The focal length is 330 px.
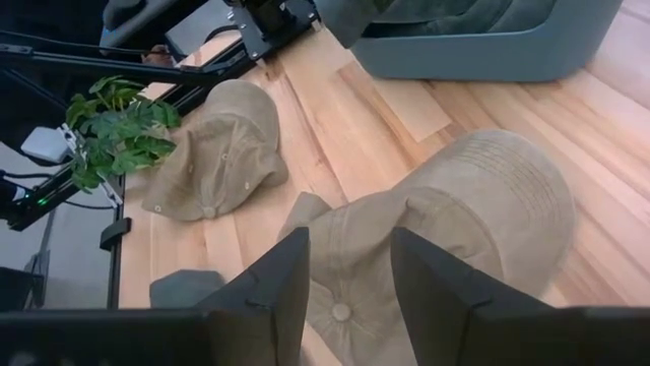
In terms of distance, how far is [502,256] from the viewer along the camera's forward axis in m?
0.225

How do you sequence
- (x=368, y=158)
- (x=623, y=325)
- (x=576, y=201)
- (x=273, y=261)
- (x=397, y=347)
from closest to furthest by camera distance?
(x=623, y=325), (x=273, y=261), (x=397, y=347), (x=576, y=201), (x=368, y=158)

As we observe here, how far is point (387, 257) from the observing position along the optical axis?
261mm

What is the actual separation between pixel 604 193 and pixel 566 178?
0.089 feet

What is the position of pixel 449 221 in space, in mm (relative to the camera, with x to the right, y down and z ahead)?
(91, 26, 235)

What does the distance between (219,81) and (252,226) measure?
285mm

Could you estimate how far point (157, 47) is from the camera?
777 mm

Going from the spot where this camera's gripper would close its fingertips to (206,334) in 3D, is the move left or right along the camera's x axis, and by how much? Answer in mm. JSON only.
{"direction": "left", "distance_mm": 23}

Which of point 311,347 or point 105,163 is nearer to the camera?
point 311,347

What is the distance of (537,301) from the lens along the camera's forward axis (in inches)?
2.45

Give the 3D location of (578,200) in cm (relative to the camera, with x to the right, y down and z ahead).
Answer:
(20.2, 1.2, 25.7)

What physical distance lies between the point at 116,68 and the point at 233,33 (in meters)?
0.236

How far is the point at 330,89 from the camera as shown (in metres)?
0.445

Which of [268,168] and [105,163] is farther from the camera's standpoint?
[105,163]

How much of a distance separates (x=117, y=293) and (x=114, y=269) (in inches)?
1.69

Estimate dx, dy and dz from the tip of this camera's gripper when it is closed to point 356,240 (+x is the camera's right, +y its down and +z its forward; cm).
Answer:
(1.7, 2.7, 16.0)

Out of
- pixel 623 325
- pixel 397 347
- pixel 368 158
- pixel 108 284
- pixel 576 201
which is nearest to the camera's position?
pixel 623 325

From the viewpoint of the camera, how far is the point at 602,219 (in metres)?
0.245

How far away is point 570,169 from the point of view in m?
0.270

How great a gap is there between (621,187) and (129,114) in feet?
1.862

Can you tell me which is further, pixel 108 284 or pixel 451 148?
pixel 108 284

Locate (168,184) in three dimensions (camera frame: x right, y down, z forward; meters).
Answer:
(-0.195, -0.001, 0.415)

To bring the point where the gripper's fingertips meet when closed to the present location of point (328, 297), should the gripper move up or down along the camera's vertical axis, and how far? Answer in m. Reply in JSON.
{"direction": "down", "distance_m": 0.081}

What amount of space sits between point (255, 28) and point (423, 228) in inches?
18.60

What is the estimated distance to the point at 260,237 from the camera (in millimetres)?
377

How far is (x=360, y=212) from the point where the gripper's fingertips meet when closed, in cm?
17.2

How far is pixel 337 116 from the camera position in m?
0.416
